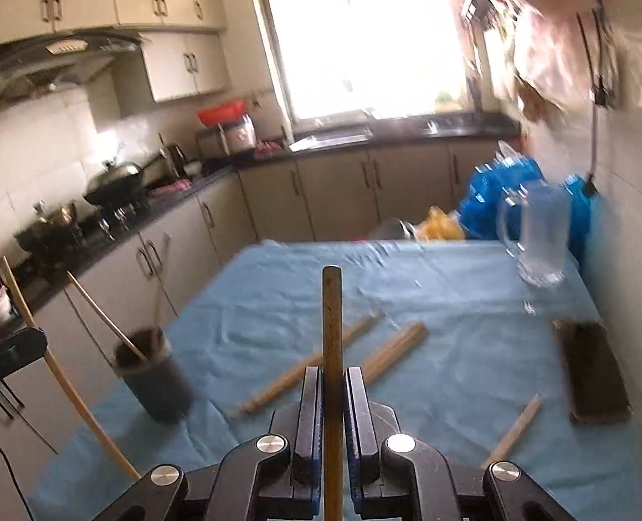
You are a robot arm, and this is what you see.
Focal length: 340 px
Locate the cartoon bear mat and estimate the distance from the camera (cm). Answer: Not found
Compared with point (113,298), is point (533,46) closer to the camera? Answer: Yep
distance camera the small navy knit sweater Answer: Not visible
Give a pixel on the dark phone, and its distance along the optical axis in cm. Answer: (596,371), 27.8 cm
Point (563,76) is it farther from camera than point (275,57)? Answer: Nope
